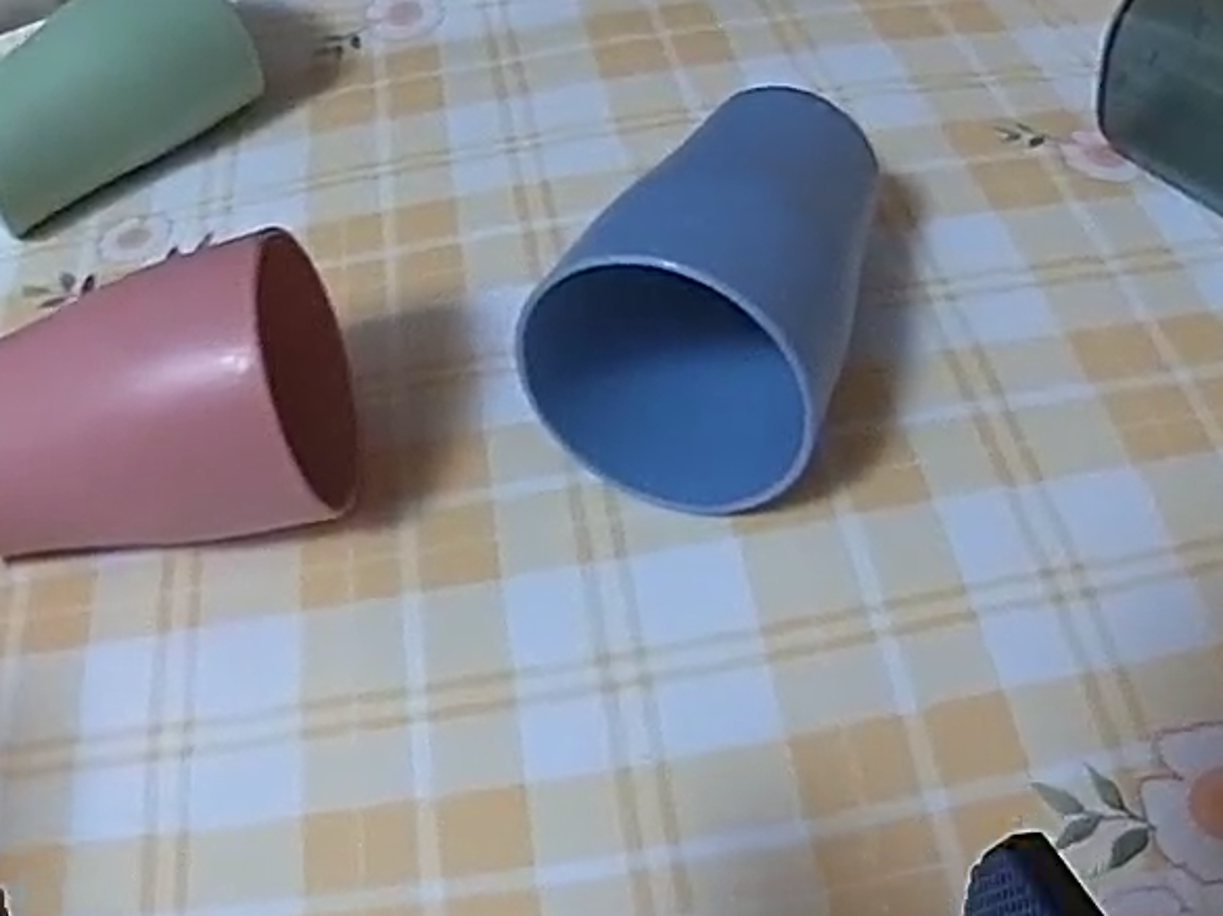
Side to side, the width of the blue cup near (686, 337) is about 6.4 cm.
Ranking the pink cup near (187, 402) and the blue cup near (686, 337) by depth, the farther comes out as the blue cup.
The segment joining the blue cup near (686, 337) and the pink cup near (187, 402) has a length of 12.8 cm.
